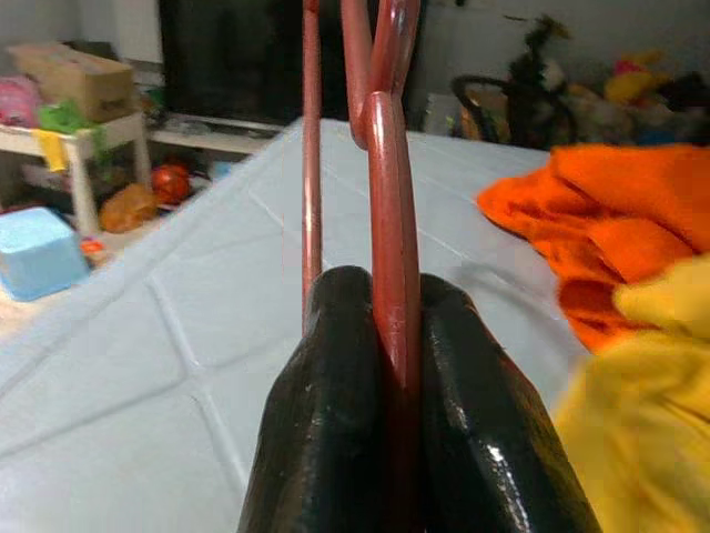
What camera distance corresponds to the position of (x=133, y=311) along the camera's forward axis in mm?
245

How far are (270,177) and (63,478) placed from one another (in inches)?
14.11

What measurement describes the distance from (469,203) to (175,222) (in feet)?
0.958

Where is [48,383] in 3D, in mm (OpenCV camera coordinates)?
(-135, 51, 194)

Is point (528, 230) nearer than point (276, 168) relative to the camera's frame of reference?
Yes

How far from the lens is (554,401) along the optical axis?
22.3 cm

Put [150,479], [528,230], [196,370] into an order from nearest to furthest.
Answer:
[150,479] < [196,370] < [528,230]

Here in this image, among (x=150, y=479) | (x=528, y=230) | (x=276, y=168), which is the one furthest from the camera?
(x=276, y=168)

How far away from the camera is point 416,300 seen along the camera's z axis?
72 mm

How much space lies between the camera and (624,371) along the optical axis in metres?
0.232

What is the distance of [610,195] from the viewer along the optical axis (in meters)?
0.341

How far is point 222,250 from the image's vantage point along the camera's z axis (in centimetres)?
32.0

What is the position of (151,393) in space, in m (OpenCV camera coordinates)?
(-0.092, 0.057, 0.198)

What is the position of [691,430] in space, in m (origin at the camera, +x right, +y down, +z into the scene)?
(0.152, 0.075, 0.205)

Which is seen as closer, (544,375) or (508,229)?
(544,375)

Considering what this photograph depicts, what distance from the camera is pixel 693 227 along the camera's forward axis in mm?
282

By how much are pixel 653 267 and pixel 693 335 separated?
7.0cm

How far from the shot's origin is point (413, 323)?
70 millimetres

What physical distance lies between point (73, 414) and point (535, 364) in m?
0.224

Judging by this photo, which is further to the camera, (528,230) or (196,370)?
(528,230)

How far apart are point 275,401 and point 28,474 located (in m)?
0.152

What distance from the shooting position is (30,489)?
0.154 meters

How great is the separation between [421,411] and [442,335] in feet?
0.037
